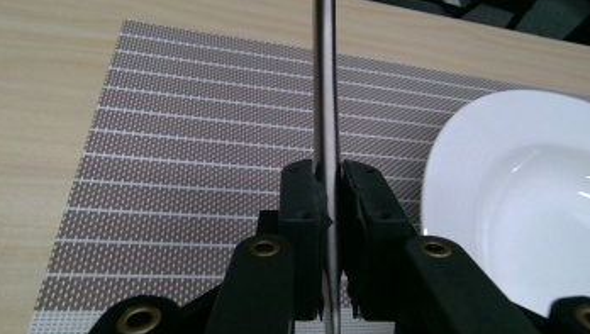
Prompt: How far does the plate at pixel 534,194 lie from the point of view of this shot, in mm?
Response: 191 millimetres

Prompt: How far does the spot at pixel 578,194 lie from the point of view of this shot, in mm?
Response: 198 millimetres

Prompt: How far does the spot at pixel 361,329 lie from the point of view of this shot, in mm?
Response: 142 millimetres

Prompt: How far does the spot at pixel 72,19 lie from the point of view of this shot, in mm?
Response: 193 millimetres

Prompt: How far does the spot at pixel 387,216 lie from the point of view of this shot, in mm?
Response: 81 millimetres

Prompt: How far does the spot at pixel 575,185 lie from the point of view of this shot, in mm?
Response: 198 millimetres

